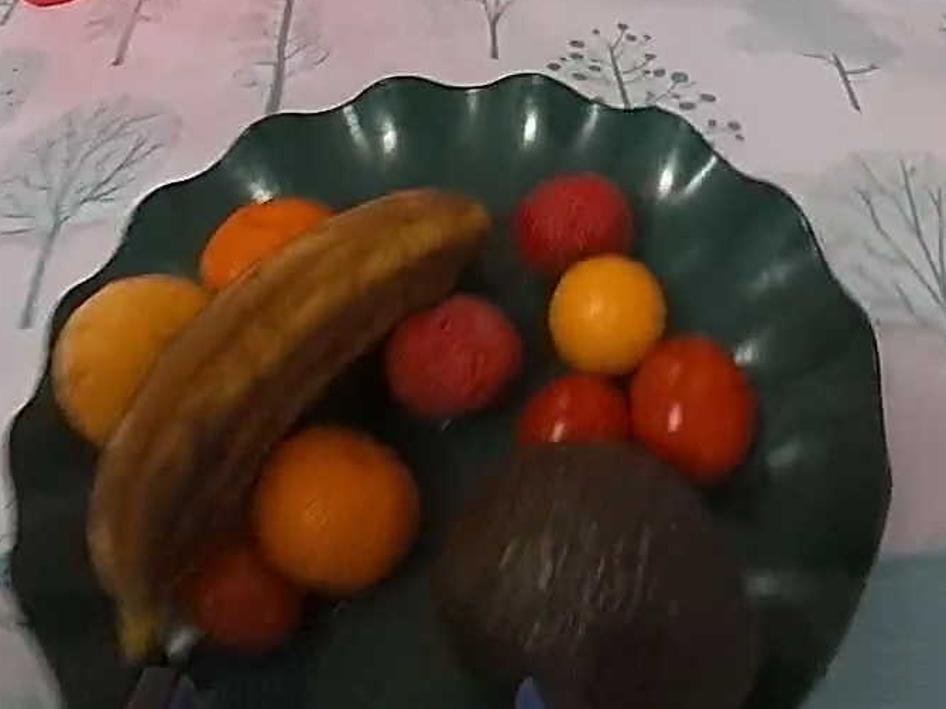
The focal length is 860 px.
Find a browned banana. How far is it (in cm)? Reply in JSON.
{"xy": [274, 370], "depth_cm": 18.8}
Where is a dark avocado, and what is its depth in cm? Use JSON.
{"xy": [599, 589], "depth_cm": 15.8}
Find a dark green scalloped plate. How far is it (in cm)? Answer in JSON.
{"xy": [818, 286], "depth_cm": 20.6}
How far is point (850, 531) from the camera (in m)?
0.17
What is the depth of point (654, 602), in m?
0.15
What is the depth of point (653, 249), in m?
0.24
